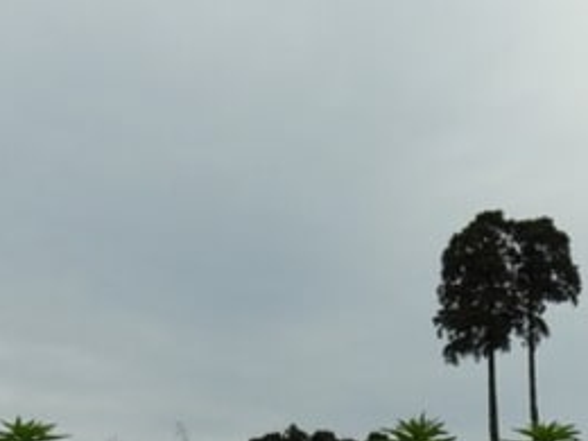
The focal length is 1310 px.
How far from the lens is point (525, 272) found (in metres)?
48.0

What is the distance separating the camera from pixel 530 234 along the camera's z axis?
48.4 metres

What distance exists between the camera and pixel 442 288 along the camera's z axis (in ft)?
157

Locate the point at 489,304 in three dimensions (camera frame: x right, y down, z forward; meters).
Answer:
(7.04, 3.02, 46.70)

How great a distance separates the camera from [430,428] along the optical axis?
17.6ft

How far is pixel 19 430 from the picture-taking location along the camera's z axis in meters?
5.12

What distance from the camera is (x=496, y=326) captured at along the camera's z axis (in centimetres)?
4651

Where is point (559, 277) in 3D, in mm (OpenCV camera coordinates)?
(9994, 2125, 48514)

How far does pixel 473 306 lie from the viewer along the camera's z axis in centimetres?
4669

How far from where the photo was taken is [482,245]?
1893 inches

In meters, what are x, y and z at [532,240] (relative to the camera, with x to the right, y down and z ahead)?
(8.92, 0.75, 48.41)

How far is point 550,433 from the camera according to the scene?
196 inches
